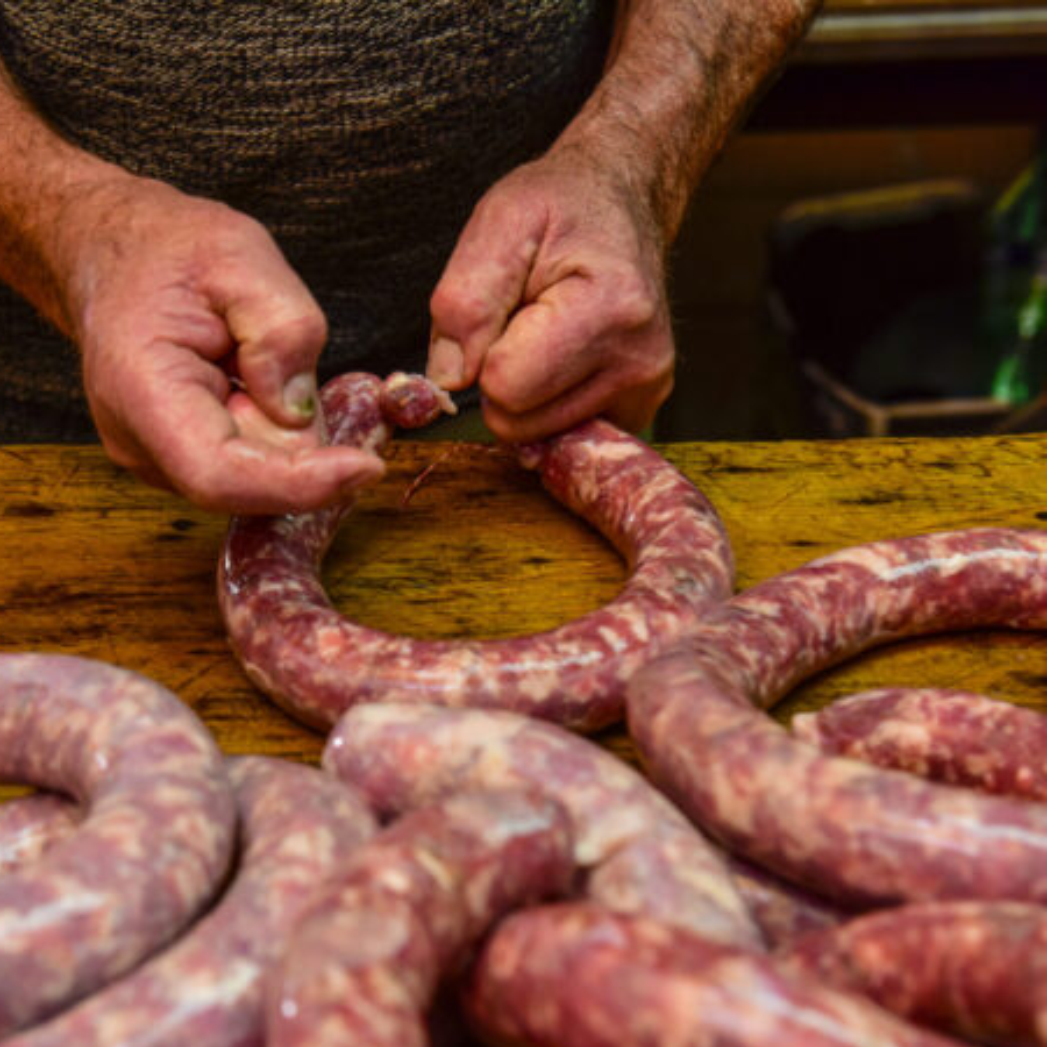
**Question:** Tell me the distance from the viewpoint to the sausage link at (480, 668). Give it in mm.
**Answer:** Approximately 847 mm.

**Question:** i need the depth for the spot at pixel (1041, 599)
Give it in mm.
**Answer:** Approximately 901 mm.

**Question:** depth from camera for the spot at pixel (606, 408)
Give it in mm.
**Answer:** Approximately 998 mm.

**Question:** Check: the spot at pixel (596, 547) nearer than 2000 mm to camera? Write 1 for yes and 0 for no.
**Answer:** 1

**Question:** does the spot at pixel (524, 492) sit further than 700 mm away from the lens
Write 1 for yes and 0 for no.
**Answer:** 1

